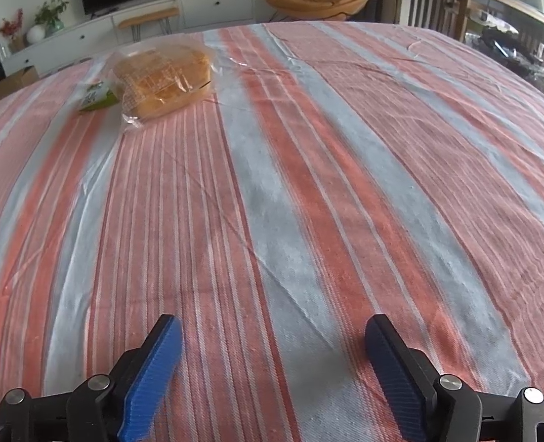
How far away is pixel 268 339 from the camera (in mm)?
120

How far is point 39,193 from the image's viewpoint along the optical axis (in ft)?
0.635

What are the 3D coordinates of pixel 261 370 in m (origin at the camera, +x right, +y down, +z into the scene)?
(-0.004, 0.058, 0.111)

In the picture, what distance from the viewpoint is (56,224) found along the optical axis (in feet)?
0.555

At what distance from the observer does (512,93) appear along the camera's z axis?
0.319 metres

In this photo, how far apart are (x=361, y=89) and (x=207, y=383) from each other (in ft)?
0.915

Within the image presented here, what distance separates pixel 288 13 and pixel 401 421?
2027 mm

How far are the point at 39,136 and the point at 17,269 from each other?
0.622 feet

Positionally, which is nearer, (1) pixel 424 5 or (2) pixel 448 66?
(2) pixel 448 66

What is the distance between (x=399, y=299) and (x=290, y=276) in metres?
0.051

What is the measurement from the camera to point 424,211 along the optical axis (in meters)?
0.166

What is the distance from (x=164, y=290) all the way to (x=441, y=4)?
222.6cm

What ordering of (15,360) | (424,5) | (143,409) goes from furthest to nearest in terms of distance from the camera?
1. (424,5)
2. (15,360)
3. (143,409)

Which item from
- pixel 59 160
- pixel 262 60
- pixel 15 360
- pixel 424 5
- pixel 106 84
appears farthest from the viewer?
pixel 424 5

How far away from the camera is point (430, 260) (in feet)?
0.471

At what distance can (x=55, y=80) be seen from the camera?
39.7cm

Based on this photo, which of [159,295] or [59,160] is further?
[59,160]

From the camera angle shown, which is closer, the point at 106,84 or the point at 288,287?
the point at 288,287

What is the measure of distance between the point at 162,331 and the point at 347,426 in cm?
7.6

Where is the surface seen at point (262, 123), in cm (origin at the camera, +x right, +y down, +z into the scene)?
(-0.7, -7.5, 23.3)

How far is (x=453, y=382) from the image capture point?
6.7 centimetres

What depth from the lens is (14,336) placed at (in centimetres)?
11.5

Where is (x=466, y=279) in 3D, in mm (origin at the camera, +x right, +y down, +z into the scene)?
(98, 28, 134)
